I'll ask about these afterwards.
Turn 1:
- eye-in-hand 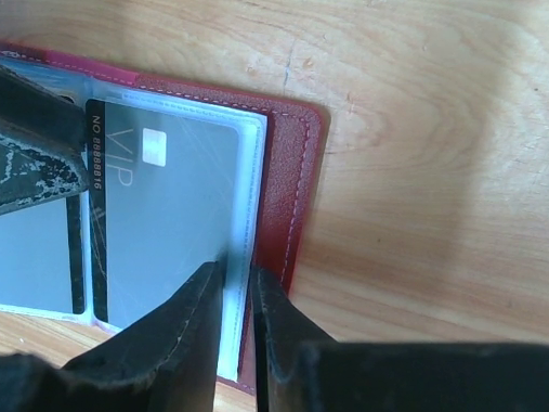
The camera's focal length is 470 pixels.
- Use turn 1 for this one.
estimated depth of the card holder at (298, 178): 5.4 in
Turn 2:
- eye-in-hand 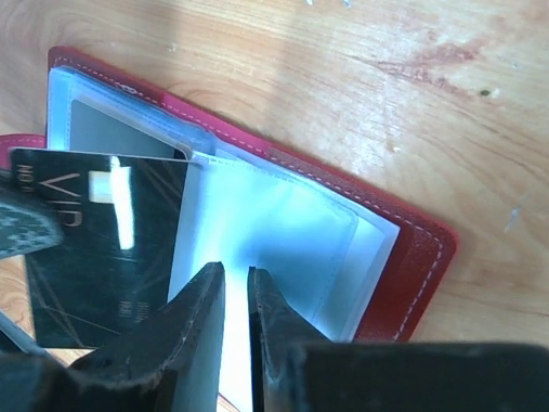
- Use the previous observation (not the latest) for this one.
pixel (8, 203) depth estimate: 5.1 in
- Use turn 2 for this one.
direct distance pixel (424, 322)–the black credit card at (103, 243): 3.8 in
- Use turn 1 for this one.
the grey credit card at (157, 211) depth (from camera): 6.0 in
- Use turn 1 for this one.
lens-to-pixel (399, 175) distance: 5.0 in
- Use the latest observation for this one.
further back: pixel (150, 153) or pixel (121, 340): Pixel (150, 153)
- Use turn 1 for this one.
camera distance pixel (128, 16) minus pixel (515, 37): 1.3 in
